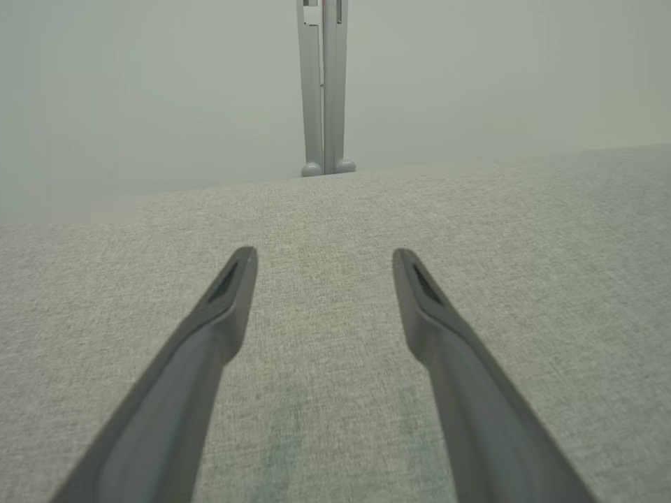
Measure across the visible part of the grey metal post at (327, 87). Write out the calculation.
Actual size ≈ 7.4 cm
Opposite edges: (301, 88), (344, 87)
Size in pixels = √((344 − 301)² + (88 − 87)²) = 43 px
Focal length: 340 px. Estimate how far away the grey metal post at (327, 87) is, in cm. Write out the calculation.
Depth = focal length × actual size ÷ size in pixels = 340 × 7.4 ÷ 43 = 58.5 cm
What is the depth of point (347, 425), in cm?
13.1
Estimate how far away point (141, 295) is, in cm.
19.2
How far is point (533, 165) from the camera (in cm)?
32.7
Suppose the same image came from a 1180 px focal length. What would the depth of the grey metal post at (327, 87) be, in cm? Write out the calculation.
Depth = focal length × actual size ÷ size in pixels = 1180 × 7.4 ÷ 43 = 203.1 cm
